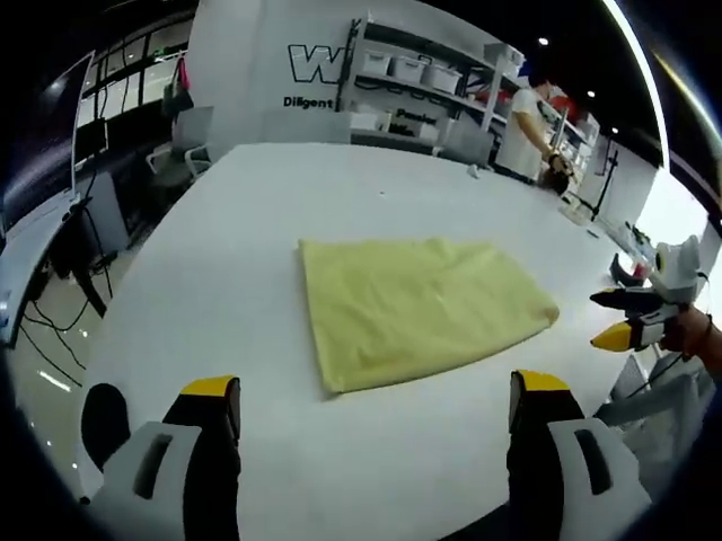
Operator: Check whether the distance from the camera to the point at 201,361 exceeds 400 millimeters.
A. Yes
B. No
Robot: B
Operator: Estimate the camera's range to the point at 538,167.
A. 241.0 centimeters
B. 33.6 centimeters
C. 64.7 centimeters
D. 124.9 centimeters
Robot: D
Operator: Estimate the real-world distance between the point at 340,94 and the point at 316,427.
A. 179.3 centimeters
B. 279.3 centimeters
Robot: B
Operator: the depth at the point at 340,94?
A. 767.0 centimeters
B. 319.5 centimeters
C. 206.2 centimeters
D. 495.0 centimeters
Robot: C
